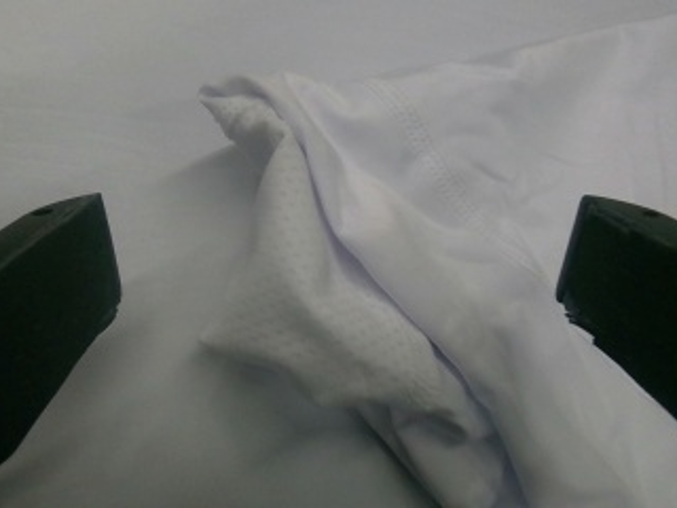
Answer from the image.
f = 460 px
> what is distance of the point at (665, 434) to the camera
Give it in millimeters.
Roughly 130 millimeters
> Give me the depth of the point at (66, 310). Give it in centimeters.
Roughly 7.2 centimeters
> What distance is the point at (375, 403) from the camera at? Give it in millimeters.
Roughly 106 millimeters
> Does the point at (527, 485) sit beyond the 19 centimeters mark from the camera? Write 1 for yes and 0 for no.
0
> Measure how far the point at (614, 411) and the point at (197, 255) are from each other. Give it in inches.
Roughly 4.7 inches
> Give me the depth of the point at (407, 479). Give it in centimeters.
Roughly 11.2 centimeters
